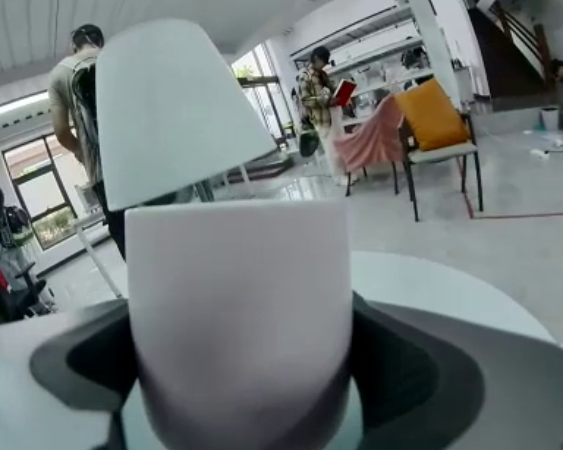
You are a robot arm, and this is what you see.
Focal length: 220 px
Q1. Can you tell how far pixel [201, 71] is from the camera?
(A) 0.04 metres
(B) 0.16 metres
(C) 0.08 metres
A1. (B) 0.16 metres

Q2. Can you tell how far pixel [374, 194] is from the camera?
(A) 2.12 metres
(B) 3.04 metres
(C) 4.36 metres
A2. (A) 2.12 metres

Q3. Can you tell how far pixel [71, 263] is from the camera?
(A) 9.15 metres
(B) 3.09 metres
(C) 5.32 metres
(D) 15.75 metres
A3. (B) 3.09 metres

Q4. Can you tell how far pixel [383, 129] is from the camera?
(A) 1.76 metres
(B) 1.12 metres
(C) 2.75 metres
A4. (A) 1.76 metres

Q5. Can you tell how far pixel [128, 156] is from the camera?
(A) 0.15 metres
(B) 0.03 metres
(C) 0.07 metres
(D) 0.34 metres
A5. (A) 0.15 metres

Q6. Can you tell how far pixel [269, 175] is from the camera?
(A) 13.76 metres
(B) 7.75 metres
(C) 2.45 metres
(D) 4.36 metres
A6. (D) 4.36 metres

Q7. camera to pixel [392, 160] distance pls
(A) 1.89 metres
(B) 3.23 metres
A7. (A) 1.89 metres

Q8. how far pixel [269, 175] from pixel [201, 71]
(A) 4.28 metres
(B) 7.10 metres
A8. (A) 4.28 metres

